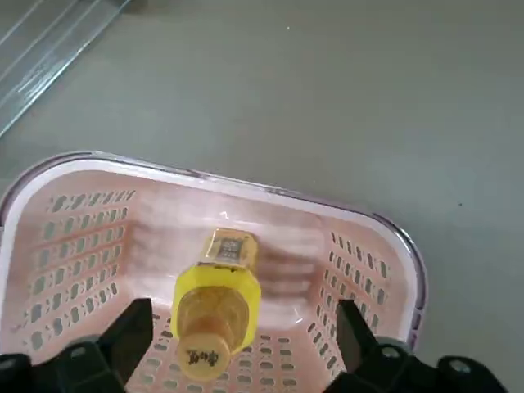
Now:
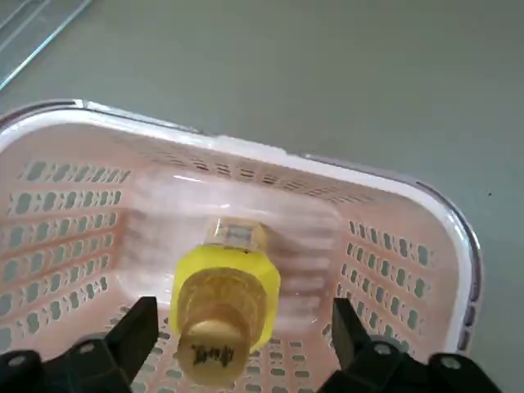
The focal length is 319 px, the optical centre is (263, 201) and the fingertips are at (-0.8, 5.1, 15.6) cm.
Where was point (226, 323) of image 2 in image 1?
[213, 332]
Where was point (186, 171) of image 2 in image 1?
[184, 189]
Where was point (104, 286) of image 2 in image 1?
[114, 291]
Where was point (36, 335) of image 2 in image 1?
[60, 337]
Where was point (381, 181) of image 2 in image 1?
[344, 213]
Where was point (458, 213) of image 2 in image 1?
[408, 239]
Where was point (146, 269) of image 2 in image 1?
[151, 275]
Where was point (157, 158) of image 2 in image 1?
[158, 183]
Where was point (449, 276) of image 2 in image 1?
[401, 289]
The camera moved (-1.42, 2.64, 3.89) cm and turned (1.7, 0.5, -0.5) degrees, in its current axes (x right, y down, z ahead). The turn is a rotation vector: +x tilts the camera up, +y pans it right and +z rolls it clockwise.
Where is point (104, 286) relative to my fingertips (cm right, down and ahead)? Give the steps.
Same point in image 1: (114, 291)
Lens distortion: small, but the point shifts too little to triangulate reliably
Depth ≈ 31.8 cm
Right of the camera ≈ -16.0 cm
Down from the camera ≈ 8.6 cm
From the fingertips = (right, down, depth) − fingertips = (-16.0, 8.6, 31.8) − (-0.8, 5.1, 15.6) = (-15.2, 3.5, 16.2) cm
Would closing now pinch that exact spot? no
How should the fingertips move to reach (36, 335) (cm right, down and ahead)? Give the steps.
Same point in image 1: (60, 337)
Lens distortion: small
Corrected for the turn = (60, 337) rotated by (-1.7, -0.5, 0.5) degrees = (52, 347)
Shift in x = 52 − 36 = 16 px
Pixels from centre = 52 − 263 = -211 px
Depth = (focal length × move right − pixels from centre × move ahead) / shift = (319 × (-1.42) − (-211) × 3.89) / 16 = (-452.98 − (-820.79)) / 16 = 367.81 / 16 = 23.0 cm
Right of the camera ≈ -16.6 cm
Down from the camera ≈ 9.8 cm
From the fingertips = (right, down, depth) − fingertips = (-16.6, 9.8, 23.0) − (-0.8, 5.1, 15.6) = (-15.8, 4.7, 7.4) cm
Would closing now pinch that exact spot? no
